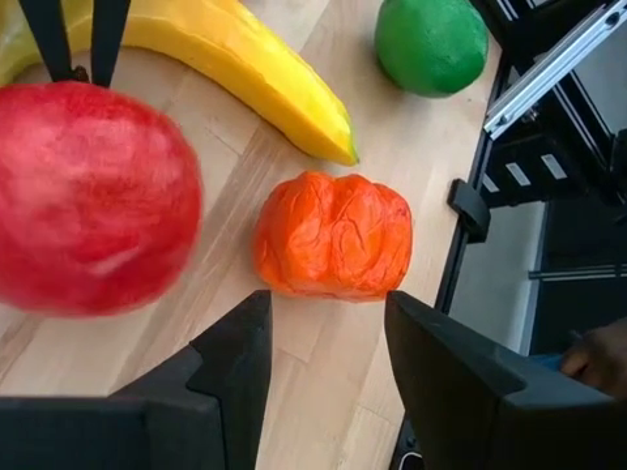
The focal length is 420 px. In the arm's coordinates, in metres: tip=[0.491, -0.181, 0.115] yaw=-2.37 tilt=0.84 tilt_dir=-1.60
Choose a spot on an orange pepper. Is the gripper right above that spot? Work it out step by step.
Orange pepper: pixel (332, 236)
Where the gripper would land: (160, 317)
Offset right in the picture ≈ 0.045 m
Offset up in the picture ≈ 0.033 m
Picture right, in the arm's axes = (cos(yaw), sin(yaw)) = (cos(-2.37), sin(-2.37)) = (-0.717, -0.697)
Picture up, in the arm's axes = (-sin(yaw), cos(yaw)) = (0.697, -0.717)
Move = offset right * picture right + offset up * picture up = 0.045 * (-0.717, -0.697) + 0.033 * (0.697, -0.717) = (-0.009, -0.055) m
New position = tip + move = (0.491, -0.181) + (-0.009, -0.055) = (0.482, -0.236) m
Distance to move = sqrt((-0.009)^2 + (-0.055)^2) = 0.056 m
Lined up (within 0.02 m)? 0.056 >= 0.02, so no
